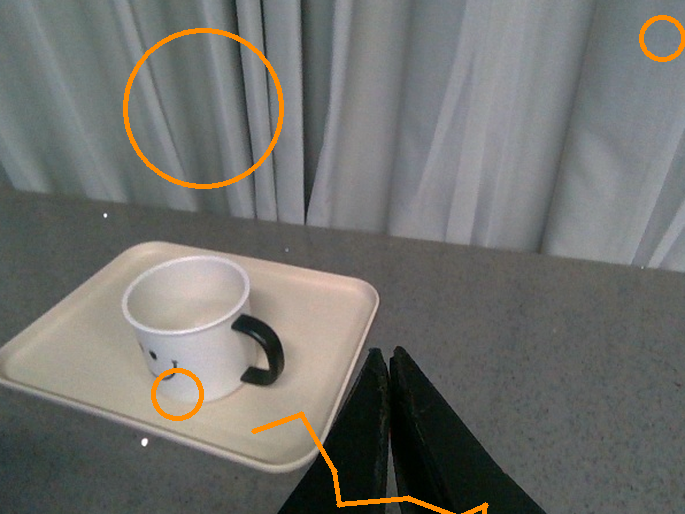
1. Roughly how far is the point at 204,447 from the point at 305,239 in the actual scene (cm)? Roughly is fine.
The distance is about 30 centimeters.
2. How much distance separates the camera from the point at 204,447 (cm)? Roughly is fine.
33 centimeters or so.
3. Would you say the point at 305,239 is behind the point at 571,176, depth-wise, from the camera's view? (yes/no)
yes
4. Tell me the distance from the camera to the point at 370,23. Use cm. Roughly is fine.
It's 45 centimeters away.
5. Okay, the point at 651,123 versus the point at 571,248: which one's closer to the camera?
Looks like the point at 651,123.
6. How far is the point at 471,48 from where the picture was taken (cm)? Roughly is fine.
It's 43 centimeters away.
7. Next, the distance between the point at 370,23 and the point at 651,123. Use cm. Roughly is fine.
Around 28 centimeters.
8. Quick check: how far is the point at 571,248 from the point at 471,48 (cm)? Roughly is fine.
That's roughly 26 centimeters.
